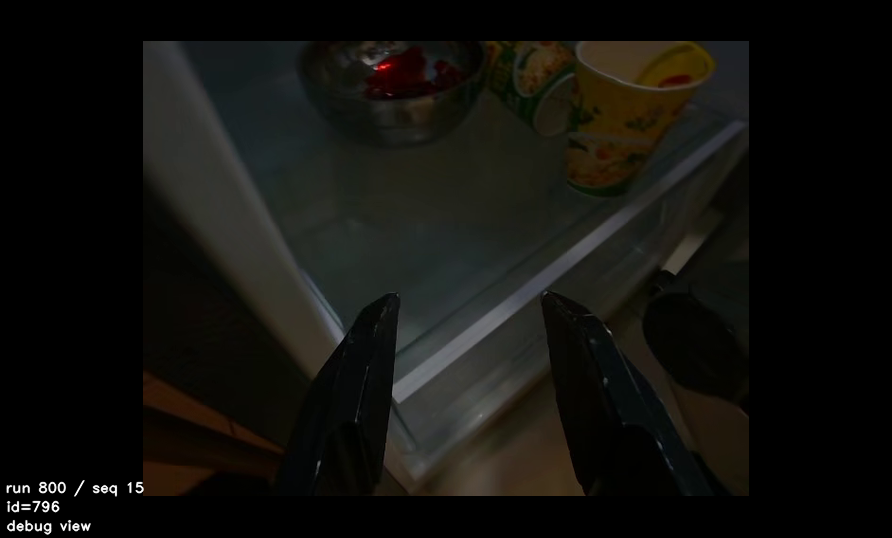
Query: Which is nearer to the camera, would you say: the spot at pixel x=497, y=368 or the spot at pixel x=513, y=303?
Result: the spot at pixel x=513, y=303
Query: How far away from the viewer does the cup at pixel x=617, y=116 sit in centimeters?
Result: 25.7 centimeters
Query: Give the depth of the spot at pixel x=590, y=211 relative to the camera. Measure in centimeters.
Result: 32.6 centimeters
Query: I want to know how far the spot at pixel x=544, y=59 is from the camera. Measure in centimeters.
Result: 32.3 centimeters
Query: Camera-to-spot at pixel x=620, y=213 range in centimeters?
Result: 31.7 centimeters
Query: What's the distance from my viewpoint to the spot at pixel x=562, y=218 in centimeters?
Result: 32.7 centimeters
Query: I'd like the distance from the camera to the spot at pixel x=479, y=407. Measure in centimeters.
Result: 43.2 centimeters
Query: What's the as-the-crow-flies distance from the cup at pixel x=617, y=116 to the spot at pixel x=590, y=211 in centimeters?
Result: 8.7 centimeters
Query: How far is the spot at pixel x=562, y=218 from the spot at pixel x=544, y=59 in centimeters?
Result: 13.4 centimeters
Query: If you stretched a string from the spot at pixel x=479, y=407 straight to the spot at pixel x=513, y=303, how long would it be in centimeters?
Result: 21.2 centimeters
